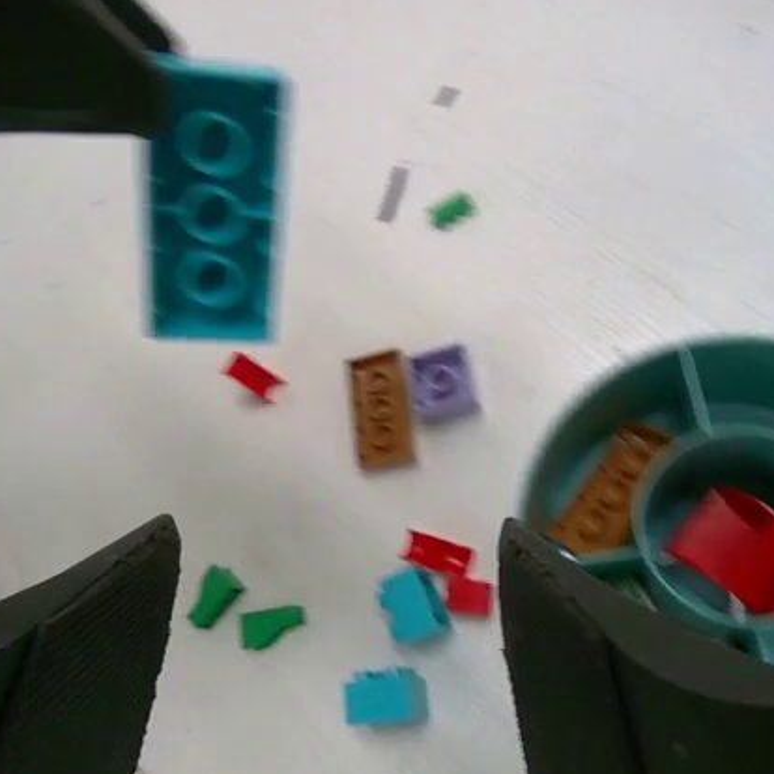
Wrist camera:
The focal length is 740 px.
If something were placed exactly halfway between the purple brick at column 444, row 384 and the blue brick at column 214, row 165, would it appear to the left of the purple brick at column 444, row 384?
yes
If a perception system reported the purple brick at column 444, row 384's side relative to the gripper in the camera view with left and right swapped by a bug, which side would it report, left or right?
left
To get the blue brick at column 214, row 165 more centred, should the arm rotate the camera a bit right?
no
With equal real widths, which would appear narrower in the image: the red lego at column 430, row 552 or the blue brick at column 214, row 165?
the red lego
